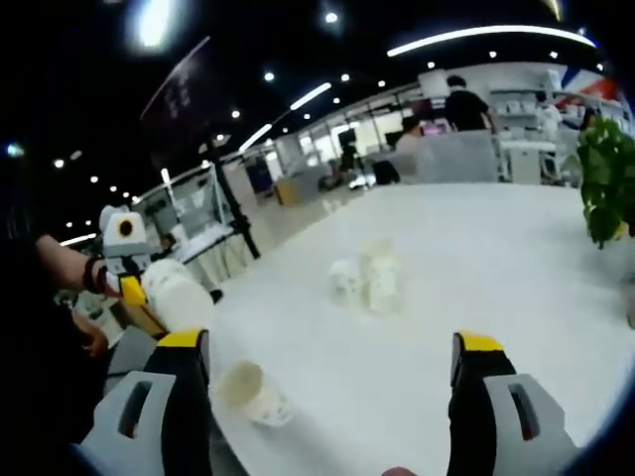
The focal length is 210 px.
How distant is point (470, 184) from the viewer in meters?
0.81

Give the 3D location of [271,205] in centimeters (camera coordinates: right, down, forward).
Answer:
(-145.1, -91.3, 518.0)

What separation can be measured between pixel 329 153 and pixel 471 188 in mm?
4871

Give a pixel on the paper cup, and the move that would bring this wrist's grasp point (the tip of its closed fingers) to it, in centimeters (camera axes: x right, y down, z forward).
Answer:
(177,297), offset (-14.1, -0.8, 1.5)

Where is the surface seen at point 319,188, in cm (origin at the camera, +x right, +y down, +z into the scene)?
(-21.0, -131.5, 514.4)

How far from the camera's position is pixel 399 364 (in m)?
0.24

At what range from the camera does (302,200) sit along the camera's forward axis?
203.49 inches

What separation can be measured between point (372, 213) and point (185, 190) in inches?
214.97

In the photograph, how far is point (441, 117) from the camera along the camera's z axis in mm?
2260

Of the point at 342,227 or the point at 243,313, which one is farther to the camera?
the point at 342,227

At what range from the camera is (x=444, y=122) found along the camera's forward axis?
2303 mm

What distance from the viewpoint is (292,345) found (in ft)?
1.11

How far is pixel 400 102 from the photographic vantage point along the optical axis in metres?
4.23

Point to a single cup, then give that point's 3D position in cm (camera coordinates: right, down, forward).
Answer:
(254, 394), at (-7.7, 15.9, 16.7)

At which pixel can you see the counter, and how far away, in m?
(456,159), 0.855 m

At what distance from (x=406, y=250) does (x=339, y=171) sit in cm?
489.5

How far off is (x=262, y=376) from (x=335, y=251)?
18.49 inches

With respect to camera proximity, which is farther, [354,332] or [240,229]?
[240,229]

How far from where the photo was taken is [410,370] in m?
0.23

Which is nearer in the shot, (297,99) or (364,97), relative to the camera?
(297,99)
